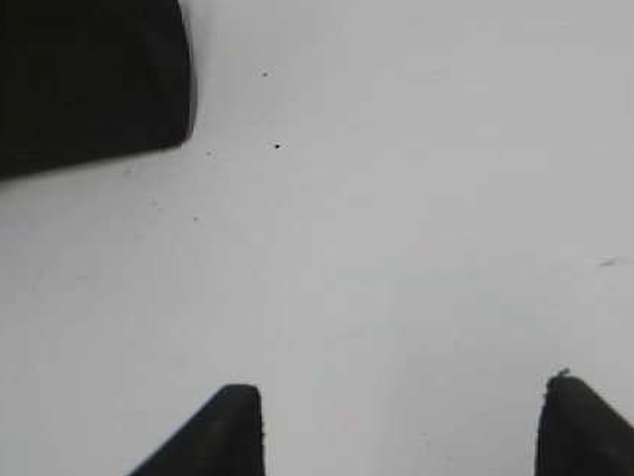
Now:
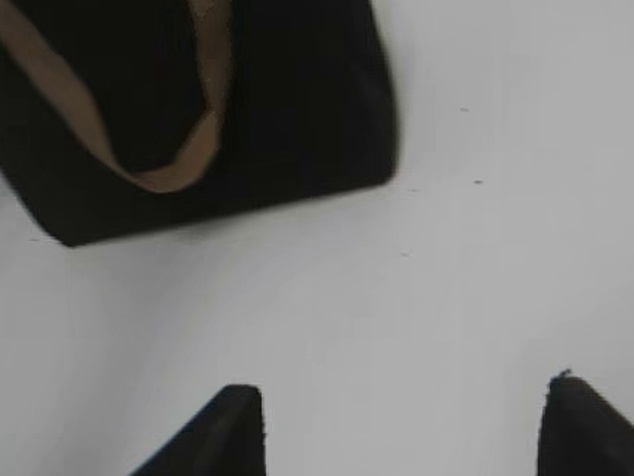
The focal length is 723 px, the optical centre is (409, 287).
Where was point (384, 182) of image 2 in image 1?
[178, 145]
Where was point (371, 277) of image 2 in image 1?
[166, 243]
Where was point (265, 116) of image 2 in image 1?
[36, 68]
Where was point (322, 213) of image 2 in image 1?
[111, 178]
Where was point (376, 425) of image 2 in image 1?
[172, 393]
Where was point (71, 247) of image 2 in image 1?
out of view
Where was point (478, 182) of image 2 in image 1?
[278, 146]
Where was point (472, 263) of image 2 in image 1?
[273, 227]
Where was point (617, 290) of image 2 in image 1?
[413, 249]
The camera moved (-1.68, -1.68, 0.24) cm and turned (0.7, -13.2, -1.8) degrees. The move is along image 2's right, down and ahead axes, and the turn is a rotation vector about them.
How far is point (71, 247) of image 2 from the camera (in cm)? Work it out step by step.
In image 1: out of view, so can't triangulate
Depth ≈ 49.7 cm
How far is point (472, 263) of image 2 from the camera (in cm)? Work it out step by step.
In image 1: (273, 227)
Lens distortion: small
With the camera's turn undone = (273, 227) rotated by (-0.7, 13.2, 1.8) degrees = (443, 235)
Shift in x = 443 − 472 = -29 px
Pixels from centre = 443 − 409 = 34 px
Depth = (focal length × move right − pixels from centre × move ahead) / shift = (723 × (-1.68) − 34 × 0.24) / (-29) = (-1214.64 − 8.16) / (-29) = -1222.8 / (-29) = 42.2 cm
